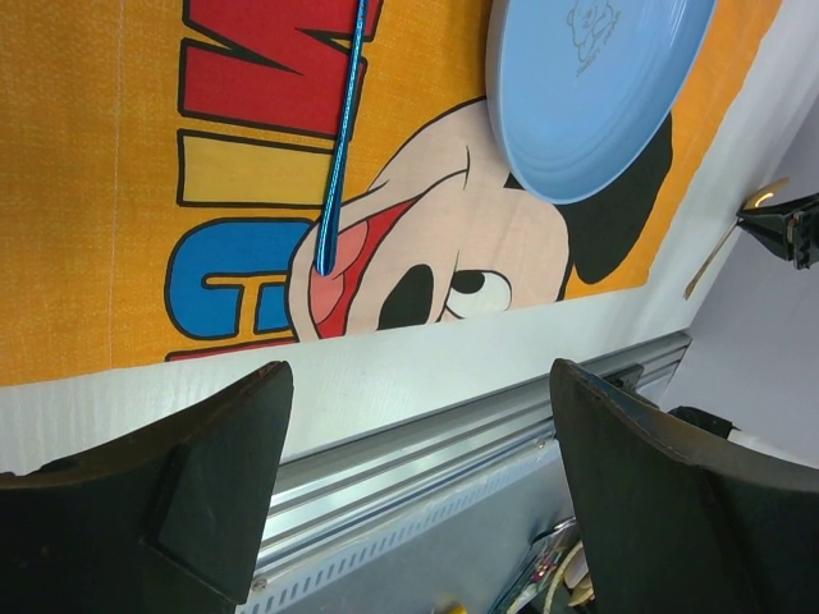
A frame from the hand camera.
Q1. What is the Euclidean distance from the gripper fingertips to the blue plate at column 586, row 76 in centimeters? Number only.
A1. 24.6

Q2. Sideways adjustment for the thin blue handle at column 328, row 229 in centimeters?
A2. left by 4.3

Q3. What forward distance along the tool axis separates the fingertips from the thin blue handle at column 328, row 229 in centimeters? Number only.
A3. 9.9

